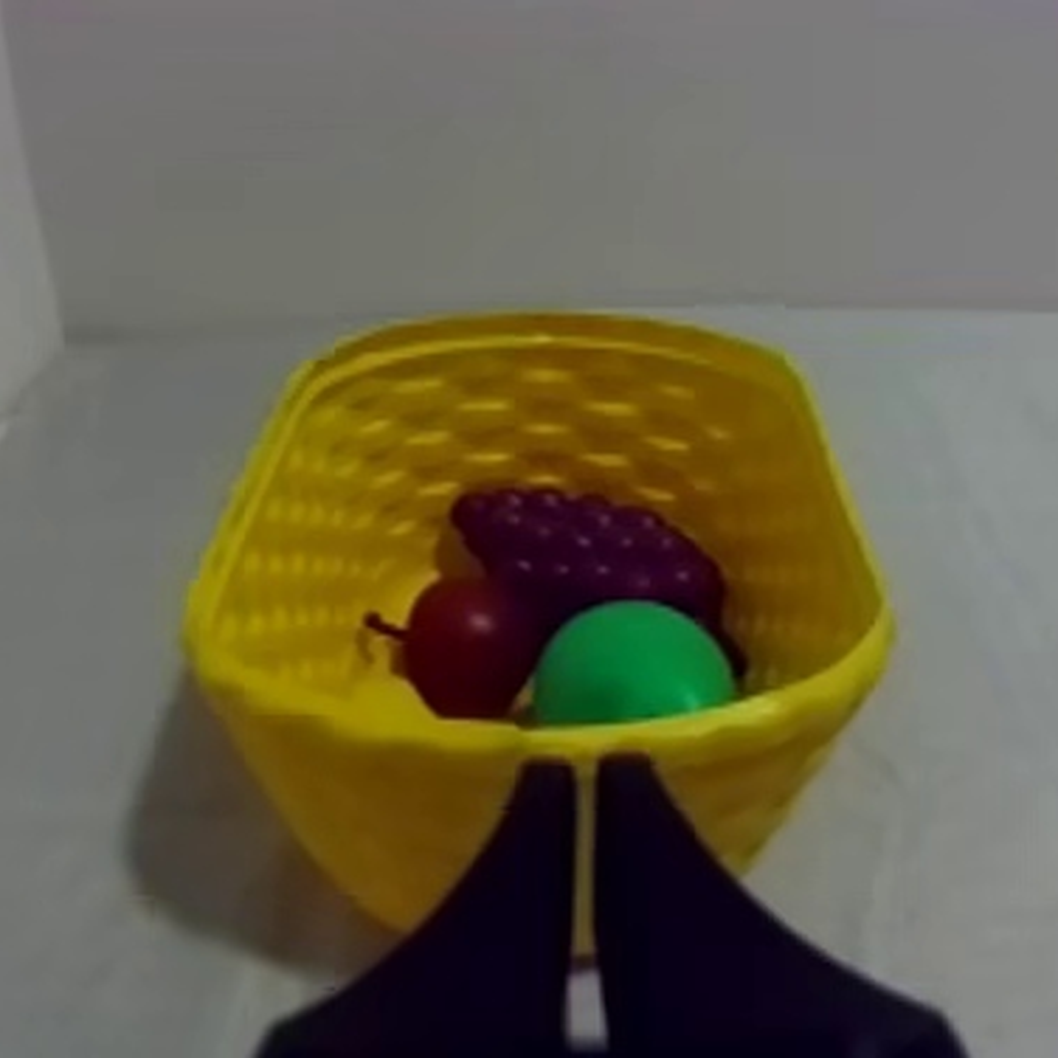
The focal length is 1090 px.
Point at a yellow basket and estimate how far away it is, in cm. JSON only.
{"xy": [634, 409], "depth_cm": 42.3}
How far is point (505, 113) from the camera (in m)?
0.609
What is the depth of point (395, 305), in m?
0.670
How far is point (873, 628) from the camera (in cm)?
26.6
